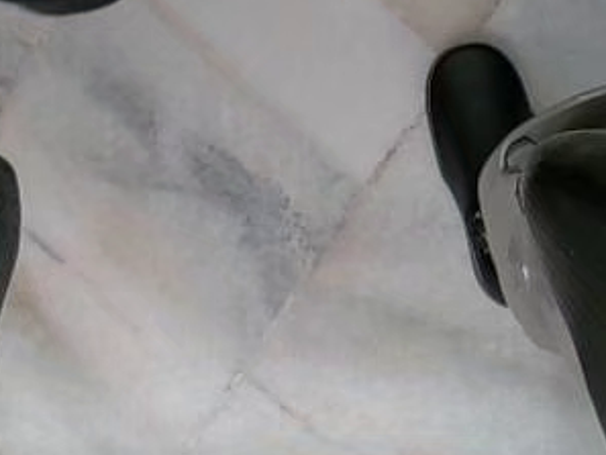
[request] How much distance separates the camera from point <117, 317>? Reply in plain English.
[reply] The z-distance from the camera to point <117, 317> is 27.0 inches.
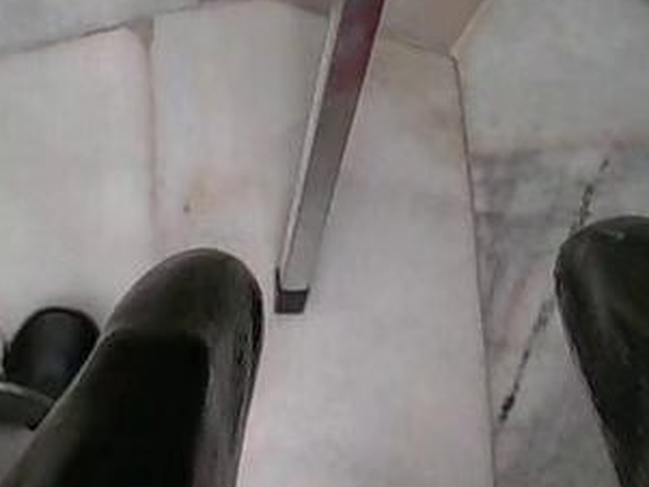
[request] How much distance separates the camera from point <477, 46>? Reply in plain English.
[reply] The z-distance from the camera to point <477, 46> is 26.3 inches.
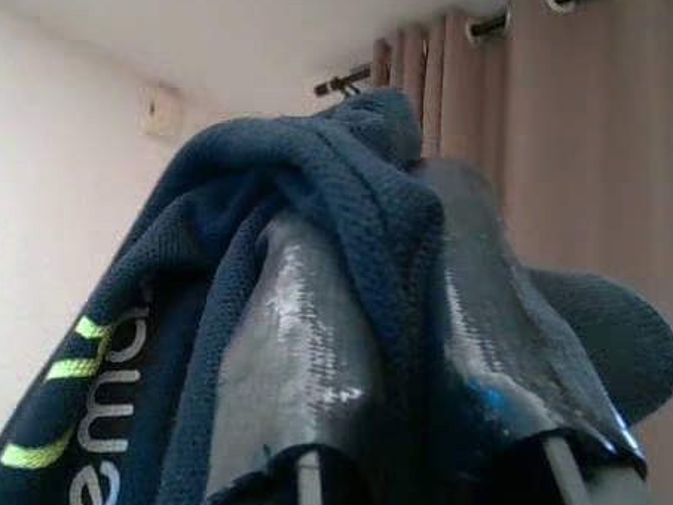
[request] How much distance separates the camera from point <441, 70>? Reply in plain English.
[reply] The z-distance from the camera to point <441, 70> is 51.3 inches.
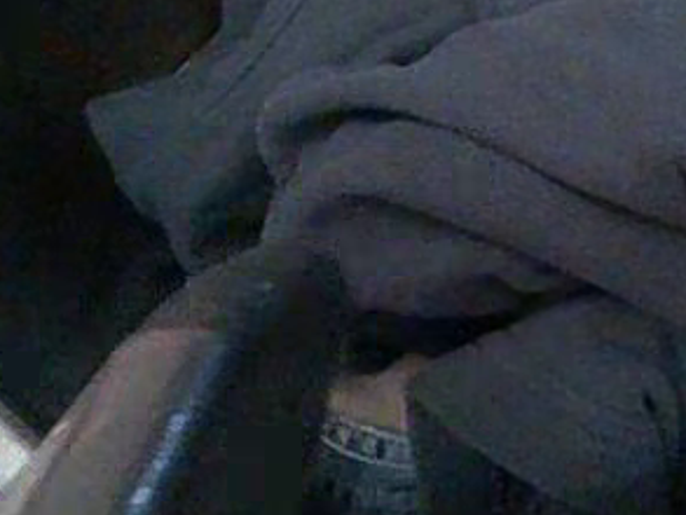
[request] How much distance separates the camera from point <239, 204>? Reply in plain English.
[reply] The z-distance from the camera to point <239, 204> is 8.1 inches.
